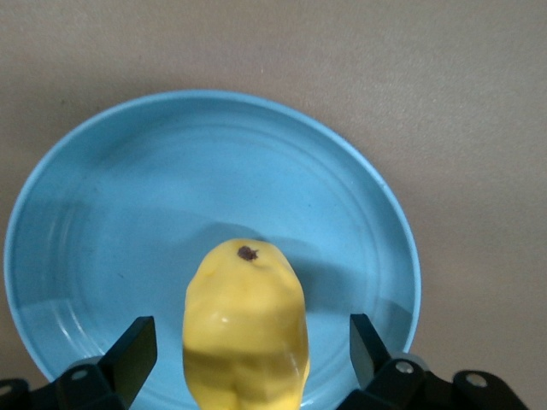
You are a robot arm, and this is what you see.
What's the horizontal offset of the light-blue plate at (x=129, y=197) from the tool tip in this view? left 2.3 in
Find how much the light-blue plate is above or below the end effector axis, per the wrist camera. up 2.5 in
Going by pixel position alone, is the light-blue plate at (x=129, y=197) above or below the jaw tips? above
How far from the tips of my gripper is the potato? 2.1 in
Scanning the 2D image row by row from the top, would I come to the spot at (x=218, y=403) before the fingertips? no
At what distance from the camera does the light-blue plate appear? 6.2 in
